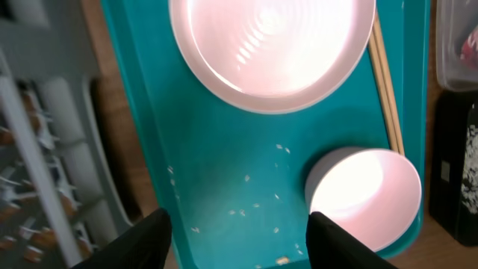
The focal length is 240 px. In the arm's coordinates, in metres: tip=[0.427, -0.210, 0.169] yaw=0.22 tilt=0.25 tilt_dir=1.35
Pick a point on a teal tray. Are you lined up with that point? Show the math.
Teal tray: at (211, 140)
Where the gripper would land: (221, 131)
Gap right in the image ~ -0.010 m
Gap up in the image ~ -0.011 m
Image right, in the arm's axes = (cos(yaw), sin(yaw)) = (cos(0.22), sin(0.22)) = (0.976, 0.218)
Image up, in the arm's axes = (-sin(yaw), cos(yaw)) = (-0.218, 0.976)
Move = gap right * image right + gap up * image up = -0.010 * (0.976, 0.218) + (-0.011) * (-0.218, 0.976) = (-0.007, -0.013) m
Goal = tip + move = (0.427, -0.210) + (-0.007, -0.013) = (0.420, -0.223) m
Distance to move = sqrt((-0.007)**2 + (-0.013)**2) = 0.015 m
Lined up (within 0.02 m)? 0.015 < 0.02, so yes
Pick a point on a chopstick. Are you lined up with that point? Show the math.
Chopstick: at (376, 42)
Where the gripper would land: (221, 131)
Gap right in the image ~ 0.157 m
Gap up in the image ~ 0.093 m
Image right, in the arm's axes = (cos(yaw), sin(yaw)) = (cos(0.22), sin(0.22)) = (0.976, 0.218)
Image up, in the arm's axes = (-sin(yaw), cos(yaw)) = (-0.218, 0.976)
Move = gap right * image right + gap up * image up = 0.157 * (0.976, 0.218) + 0.093 * (-0.218, 0.976) = (0.133, 0.125) m
Goal = tip + move = (0.427, -0.210) + (0.133, 0.125) = (0.560, -0.085) m
Distance to move = sqrt(0.133**2 + 0.125**2) = 0.183 m
Lined up (within 0.02 m)? 0.183 >= 0.02, so no
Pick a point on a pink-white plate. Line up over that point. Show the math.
Pink-white plate: at (272, 51)
Where the gripper would land: (221, 131)
Gap right in the image ~ 0.051 m
Gap up in the image ~ 0.081 m
Image right, in the arm's axes = (cos(yaw), sin(yaw)) = (cos(0.22), sin(0.22)) = (0.976, 0.218)
Image up, in the arm's axes = (-sin(yaw), cos(yaw)) = (-0.218, 0.976)
Move = gap right * image right + gap up * image up = 0.051 * (0.976, 0.218) + 0.081 * (-0.218, 0.976) = (0.032, 0.090) m
Goal = tip + move = (0.427, -0.210) + (0.032, 0.090) = (0.459, -0.120) m
Distance to move = sqrt(0.032**2 + 0.090**2) = 0.096 m
Lined up to begin with (within 0.02 m)? 0.096 >= 0.02, so no
